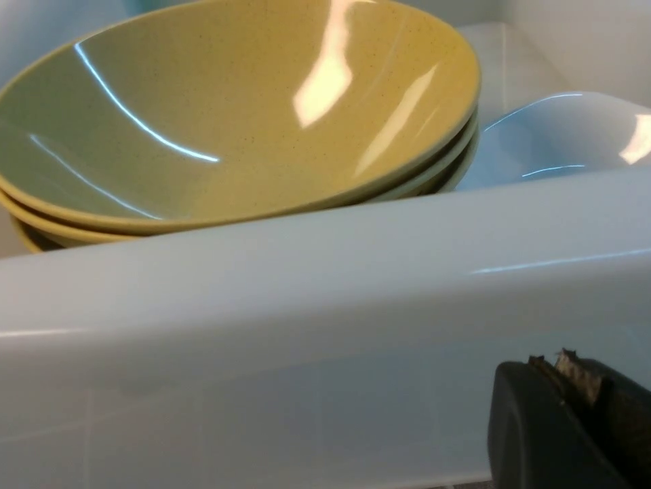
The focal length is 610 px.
(1) Pixel [399, 25] or pixel [473, 352]: which one is farther away from the camera?
Solution: When pixel [399, 25] and pixel [473, 352] are compared by camera distance, the farther is pixel [399, 25].
(2) Q: distance between pixel [399, 25] and pixel [473, 352] in metres?
Solution: The actual distance between pixel [399, 25] and pixel [473, 352] is close to 0.263 m.
(3) Distance from camera: which is greater, pixel [514, 198] or pixel [97, 173]?
Solution: Between pixel [514, 198] and pixel [97, 173], the greater distance from the camera belongs to pixel [97, 173].
(4) What's the depth of pixel [32, 82] in this frame in metres?
Solution: The camera sees pixel [32, 82] at a depth of 0.301 m.
(5) Quick one: depth of pixel [477, 63] in metres?
Solution: Relative to the camera, pixel [477, 63] sits at a depth of 0.291 m.
